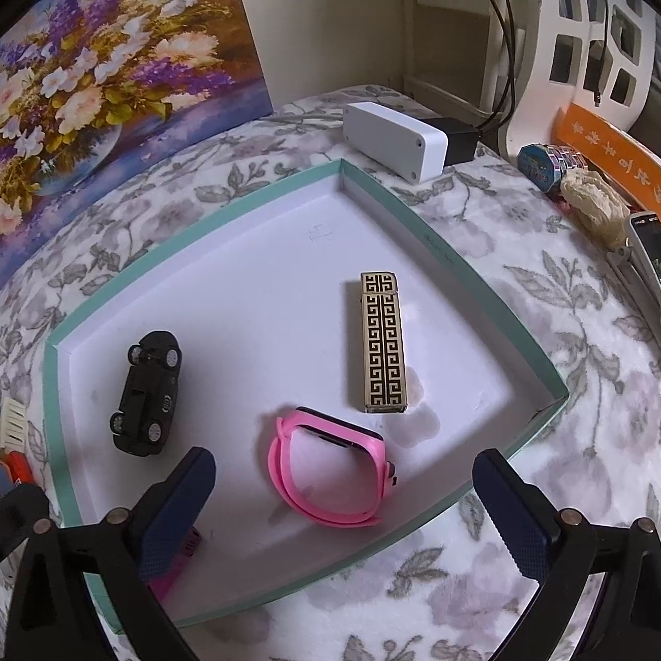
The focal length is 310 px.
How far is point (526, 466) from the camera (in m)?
0.144
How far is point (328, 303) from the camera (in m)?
0.191
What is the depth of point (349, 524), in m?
0.130
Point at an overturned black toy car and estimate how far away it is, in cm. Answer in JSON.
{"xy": [148, 392], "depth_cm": 14.9}
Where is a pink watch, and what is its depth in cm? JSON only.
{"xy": [331, 473], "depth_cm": 15.2}
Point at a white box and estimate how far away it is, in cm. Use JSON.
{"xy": [394, 140], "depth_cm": 21.7}
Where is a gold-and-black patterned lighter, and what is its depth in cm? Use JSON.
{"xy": [383, 341], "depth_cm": 16.0}
